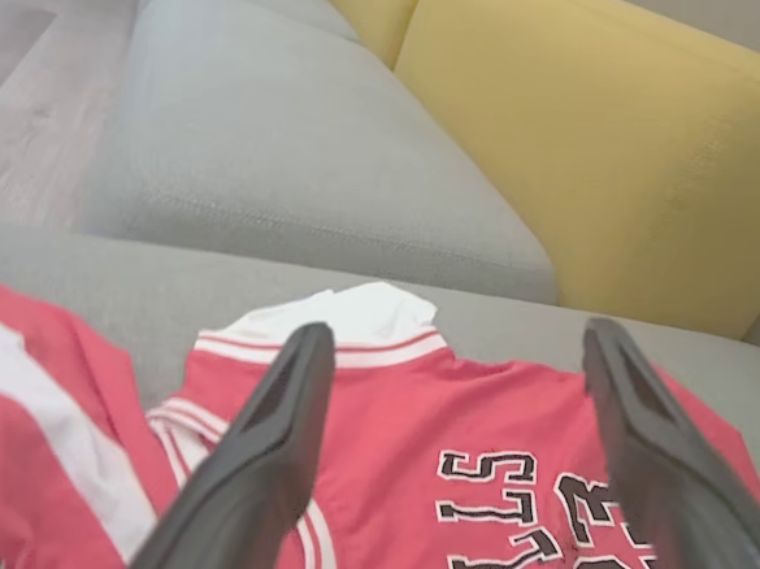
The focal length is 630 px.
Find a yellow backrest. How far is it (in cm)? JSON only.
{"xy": [656, 144], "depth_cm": 80.3}
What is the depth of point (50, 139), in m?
1.298
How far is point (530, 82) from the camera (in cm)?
107.1
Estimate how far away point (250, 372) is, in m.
0.372
